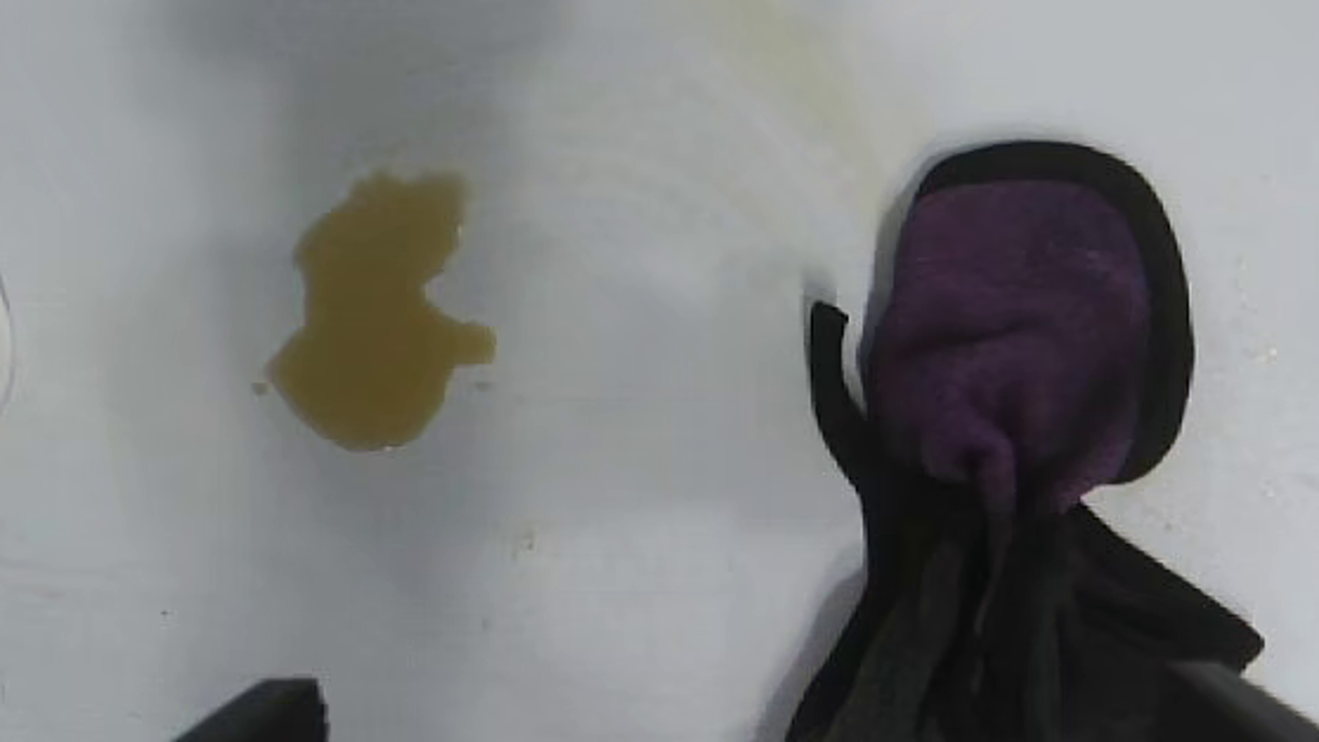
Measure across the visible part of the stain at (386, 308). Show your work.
Physical size ≈ 6.0 cm
Endpoints: (290, 405), (460, 235)
Apparent size = √((460 − 290)² + (405 − 235)²) = 240 px
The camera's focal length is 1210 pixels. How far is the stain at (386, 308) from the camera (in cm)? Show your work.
Depth = focal length × physical size / apparent size = 1210 × 6.0 / 240 = 30.2 cm
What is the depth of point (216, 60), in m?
0.302
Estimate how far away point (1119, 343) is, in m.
0.249
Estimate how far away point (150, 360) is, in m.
0.307
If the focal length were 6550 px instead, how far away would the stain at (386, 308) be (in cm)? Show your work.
Depth = focal length × physical size / apparent size = 6550 × 6.0 / 240 = 163.8 cm
